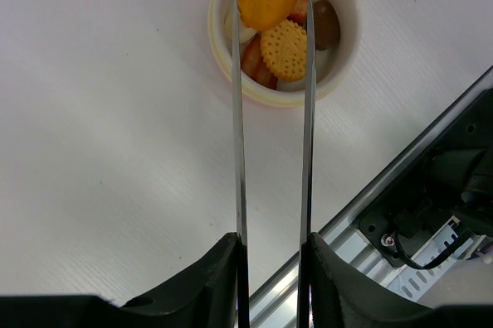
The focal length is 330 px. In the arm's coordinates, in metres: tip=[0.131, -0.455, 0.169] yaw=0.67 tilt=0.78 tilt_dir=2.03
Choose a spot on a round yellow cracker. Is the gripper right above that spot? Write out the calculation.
Round yellow cracker: pixel (284, 49)
Where the gripper would land: (241, 202)
Offset right in the picture ≈ 0.032 m
Offset up in the picture ≈ 0.124 m
Picture right, in the arm's axes = (cos(yaw), sin(yaw)) = (cos(0.67), sin(0.67)) = (0.784, 0.621)
Picture up, in the arm's axes = (-sin(yaw), cos(yaw)) = (-0.621, 0.784)
Move = offset right × picture right + offset up × picture up = 0.032 × (0.784, 0.621) + 0.124 × (-0.621, 0.784) = (-0.052, 0.117) m
New position = tip + move = (0.131, -0.455) + (-0.052, 0.117) = (0.079, -0.338) m
Distance to move = √((-0.052)² + 0.117²) = 0.128 m
Lined up (within 0.02 m)? 0.128 ≥ 0.02, so no
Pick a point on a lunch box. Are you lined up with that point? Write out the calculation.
Lunch box: pixel (217, 58)
Where the gripper would land: (241, 202)
Offset right in the picture ≈ -0.019 m
Offset up in the picture ≈ 0.113 m
Picture right, in the arm's axes = (cos(yaw), sin(yaw)) = (cos(0.67), sin(0.67)) = (0.784, 0.621)
Picture up, in the arm's axes = (-sin(yaw), cos(yaw)) = (-0.621, 0.784)
Move = offset right × picture right + offset up × picture up = -0.019 × (0.784, 0.621) + 0.113 × (-0.621, 0.784) = (-0.085, 0.077) m
New position = tip + move = (0.131, -0.455) + (-0.085, 0.077) = (0.046, -0.378) m
Distance to move = √((-0.085)² + 0.077²) = 0.115 m
Lined up (within 0.02 m)? 0.115 ≥ 0.02, so no
